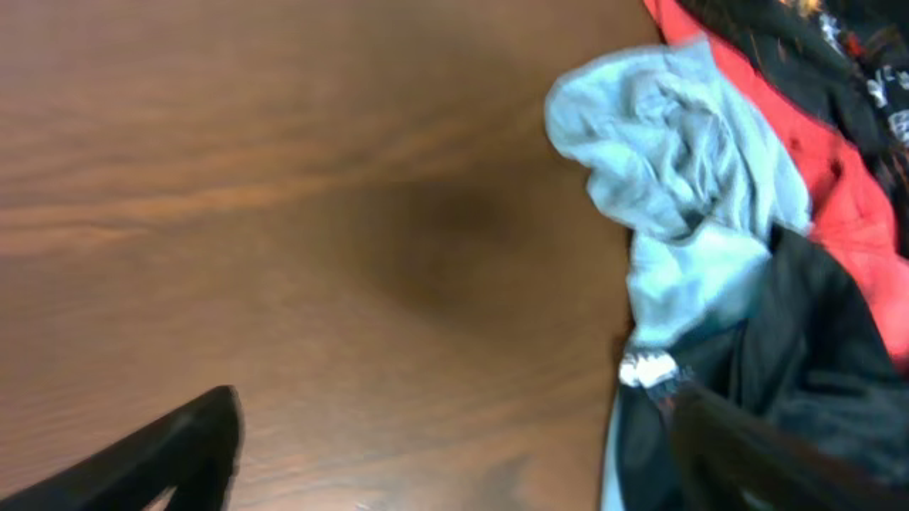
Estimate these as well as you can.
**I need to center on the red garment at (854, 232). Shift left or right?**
Right.

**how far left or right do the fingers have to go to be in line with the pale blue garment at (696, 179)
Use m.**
Right 0.147 metres.

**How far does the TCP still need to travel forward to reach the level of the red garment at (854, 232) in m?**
Approx. 0.179 metres.

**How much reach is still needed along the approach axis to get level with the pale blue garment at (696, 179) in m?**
Approx. 0.198 metres.

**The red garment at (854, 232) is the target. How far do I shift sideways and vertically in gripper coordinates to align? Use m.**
Right 0.236 metres, down 0.029 metres.

